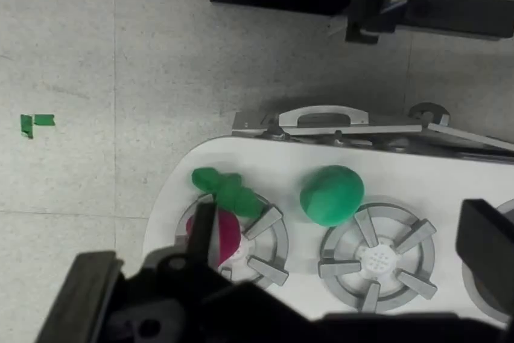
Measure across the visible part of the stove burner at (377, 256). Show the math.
Actual size ≈ 13.4 cm
Endpoints: (321, 257), (434, 256)
Apparent size = sqrt((434 - 321)^2 + (257 - 256)^2) = 113 px
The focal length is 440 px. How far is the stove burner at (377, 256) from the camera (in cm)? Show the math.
Distance from the camera = focal length * actual size / apparent size = 440 * 13.4 / 113 = 52.2 cm
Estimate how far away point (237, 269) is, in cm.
51.9
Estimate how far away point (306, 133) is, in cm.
58.0
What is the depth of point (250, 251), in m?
0.516
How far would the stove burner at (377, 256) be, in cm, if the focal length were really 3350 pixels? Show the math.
Distance from the camera = focal length * actual size / apparent size = 3350 * 13.4 / 113 = 397.3 cm
